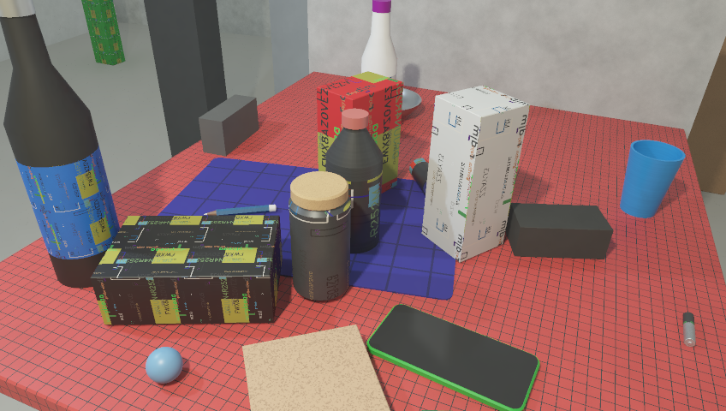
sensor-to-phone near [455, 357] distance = 508 millimeters.
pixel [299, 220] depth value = 526 millimeters.
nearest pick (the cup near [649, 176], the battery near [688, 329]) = The battery.
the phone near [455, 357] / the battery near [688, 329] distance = 248 millimeters.
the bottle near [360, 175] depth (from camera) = 599 millimeters.
